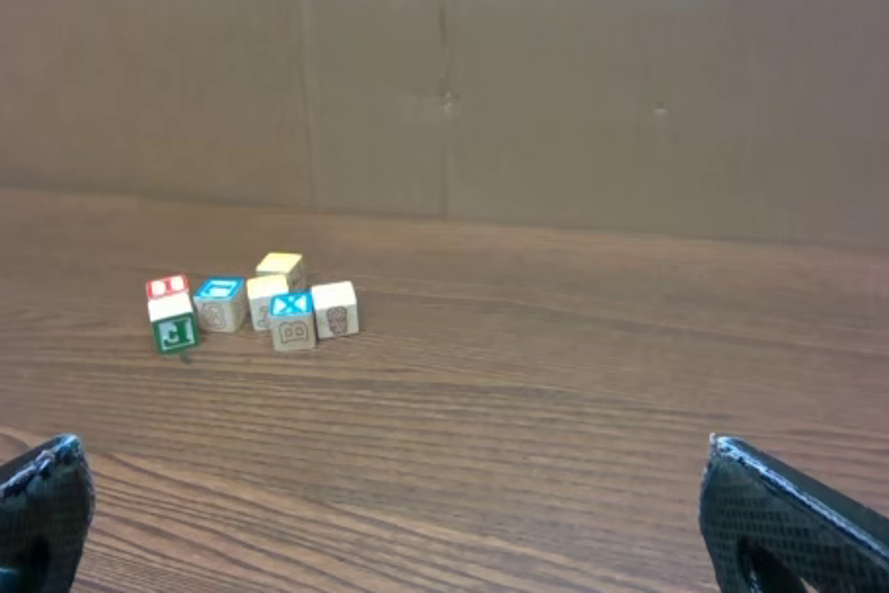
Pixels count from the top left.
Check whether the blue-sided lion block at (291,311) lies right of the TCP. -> no
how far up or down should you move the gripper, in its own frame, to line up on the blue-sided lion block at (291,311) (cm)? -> Go 16.2cm down.
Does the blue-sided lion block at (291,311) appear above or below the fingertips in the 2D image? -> In the 2D image, the blue-sided lion block at (291,311) is above the fingertips.
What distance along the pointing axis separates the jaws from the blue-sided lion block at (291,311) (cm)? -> 31.5cm or so.
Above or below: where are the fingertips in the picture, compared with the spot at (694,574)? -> In the picture, the fingertips are above the spot at (694,574).
